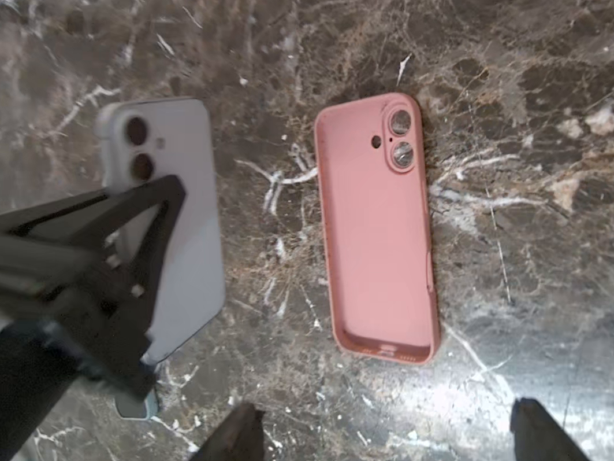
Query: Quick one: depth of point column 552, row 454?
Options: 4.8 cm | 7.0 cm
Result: 7.0 cm
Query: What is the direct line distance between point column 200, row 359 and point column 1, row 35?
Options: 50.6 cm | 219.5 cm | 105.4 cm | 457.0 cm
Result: 50.6 cm
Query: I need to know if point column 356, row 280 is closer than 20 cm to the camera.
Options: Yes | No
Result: No
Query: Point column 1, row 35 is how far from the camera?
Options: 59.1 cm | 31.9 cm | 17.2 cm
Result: 59.1 cm
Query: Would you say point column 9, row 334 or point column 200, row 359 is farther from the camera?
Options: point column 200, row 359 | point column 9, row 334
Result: point column 200, row 359
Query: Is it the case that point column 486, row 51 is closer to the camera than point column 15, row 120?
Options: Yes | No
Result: Yes
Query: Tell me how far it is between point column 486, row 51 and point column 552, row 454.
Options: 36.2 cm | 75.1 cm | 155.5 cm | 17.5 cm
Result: 17.5 cm
